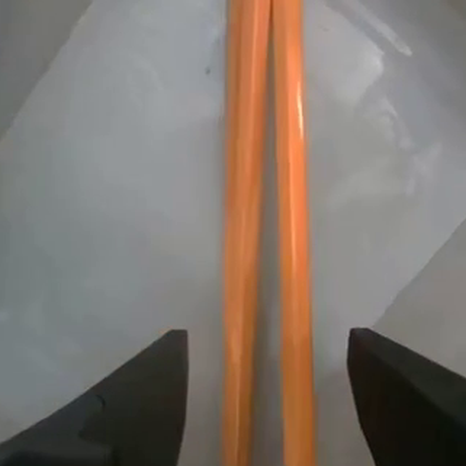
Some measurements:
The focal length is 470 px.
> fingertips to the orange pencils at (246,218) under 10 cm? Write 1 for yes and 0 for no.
1
